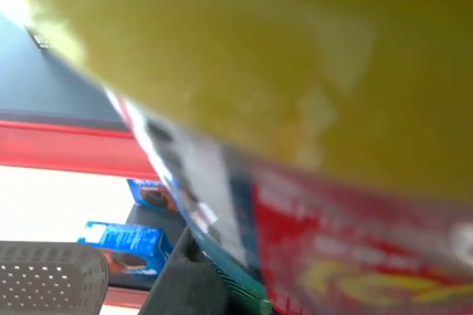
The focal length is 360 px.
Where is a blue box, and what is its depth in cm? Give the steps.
Position in the image: (135, 245)
Opposite edges: (122, 272), (126, 224)
Size in the image = sqrt((126 - 122)^2 + (272 - 224)^2) = 48 px
Actual size: about 7.3 cm
Depth = focal length * actual size / size in the image = 360 * 7.3 / 48 = 54.8 cm
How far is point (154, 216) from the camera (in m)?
0.64
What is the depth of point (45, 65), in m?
0.32
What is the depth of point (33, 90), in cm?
29.6
